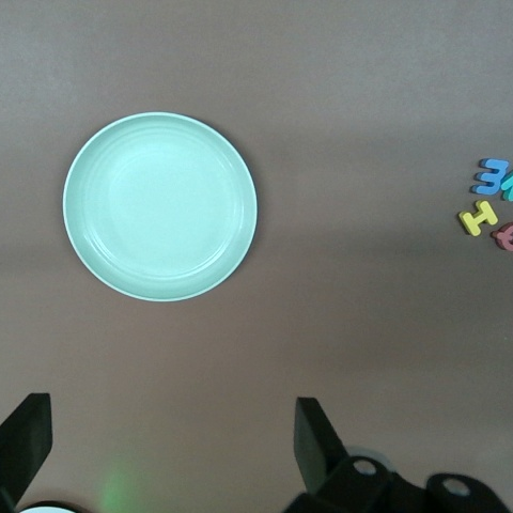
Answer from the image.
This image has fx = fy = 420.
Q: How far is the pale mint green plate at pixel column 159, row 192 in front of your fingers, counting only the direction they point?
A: Roughly 28.7 centimetres
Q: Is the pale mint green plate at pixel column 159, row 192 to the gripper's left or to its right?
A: Left
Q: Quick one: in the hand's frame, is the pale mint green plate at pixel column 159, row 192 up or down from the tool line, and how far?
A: Up: 11.0 centimetres
